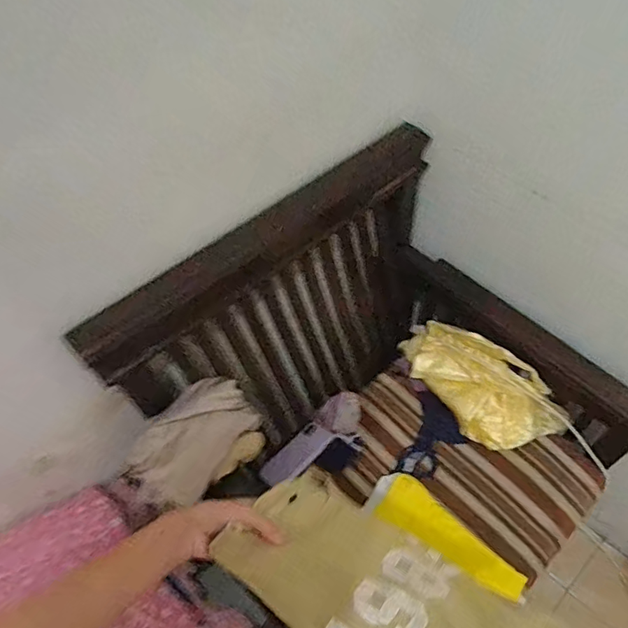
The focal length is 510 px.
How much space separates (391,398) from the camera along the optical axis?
1077 mm

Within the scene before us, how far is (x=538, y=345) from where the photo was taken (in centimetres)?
106.4

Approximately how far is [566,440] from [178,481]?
0.76 metres

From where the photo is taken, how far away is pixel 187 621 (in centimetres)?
72.1

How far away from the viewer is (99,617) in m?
0.41

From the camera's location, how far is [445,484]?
95.3cm

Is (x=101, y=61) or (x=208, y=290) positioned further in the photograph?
(x=208, y=290)

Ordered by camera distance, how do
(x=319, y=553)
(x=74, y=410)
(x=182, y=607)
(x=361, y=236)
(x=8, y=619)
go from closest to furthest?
(x=8, y=619) < (x=319, y=553) < (x=182, y=607) < (x=74, y=410) < (x=361, y=236)

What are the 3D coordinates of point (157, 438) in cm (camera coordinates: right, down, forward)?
(-23.4, 19.6, 79.5)

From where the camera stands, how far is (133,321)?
70.2 centimetres

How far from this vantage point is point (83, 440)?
866mm

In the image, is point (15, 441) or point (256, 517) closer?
point (256, 517)

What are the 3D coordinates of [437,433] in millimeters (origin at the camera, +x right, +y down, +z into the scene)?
(254, 247, 993)

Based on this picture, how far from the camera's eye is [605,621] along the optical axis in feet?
3.56

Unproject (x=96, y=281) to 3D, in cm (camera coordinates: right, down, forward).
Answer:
(-28.9, -3.6, 74.0)

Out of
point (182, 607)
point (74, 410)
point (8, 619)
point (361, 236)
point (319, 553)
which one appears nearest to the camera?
point (8, 619)

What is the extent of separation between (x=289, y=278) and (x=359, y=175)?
8.32 inches

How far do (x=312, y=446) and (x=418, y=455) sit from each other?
21.0cm

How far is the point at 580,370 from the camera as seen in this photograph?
99.2 centimetres

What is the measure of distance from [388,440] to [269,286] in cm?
45.9

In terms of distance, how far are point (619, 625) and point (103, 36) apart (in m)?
1.46

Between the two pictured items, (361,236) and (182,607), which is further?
(361,236)

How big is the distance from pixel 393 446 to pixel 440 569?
1.936 ft
